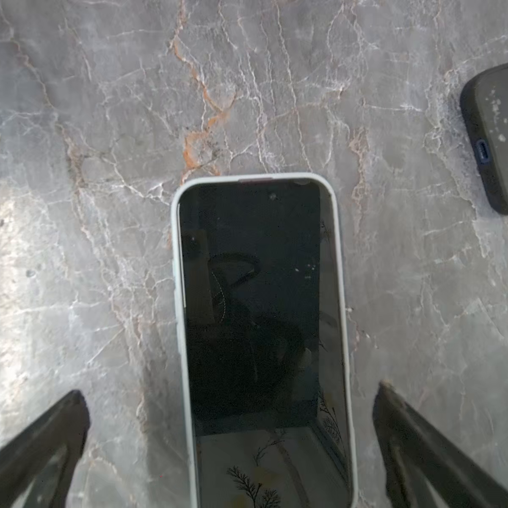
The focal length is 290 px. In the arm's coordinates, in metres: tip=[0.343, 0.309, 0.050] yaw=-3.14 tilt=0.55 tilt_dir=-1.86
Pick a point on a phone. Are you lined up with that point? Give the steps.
Phone: at (263, 346)
Going straight down, the gripper lands at: (210, 369)
Gap right in the picture ≈ 0.024 m
Gap up in the picture ≈ 0.009 m
Picture right, in the arm's axes = (cos(yaw), sin(yaw)) = (cos(-3.14), sin(-3.14)) = (-1.000, -0.002)
Picture up, in the arm's axes = (-sin(yaw), cos(yaw)) = (0.002, -1.000)
Move = gap right × picture right + gap up × picture up = 0.024 × (-1.000, -0.002) + 0.009 × (0.002, -1.000) = (-0.024, -0.009) m
Goal = tip + move = (0.343, 0.309) + (-0.024, -0.009) = (0.319, 0.300) m
Length of the move = √((-0.024)² + (-0.009)²) = 0.026 m
Lined up (within 0.02 m)? 0.026 ≥ 0.02, so no
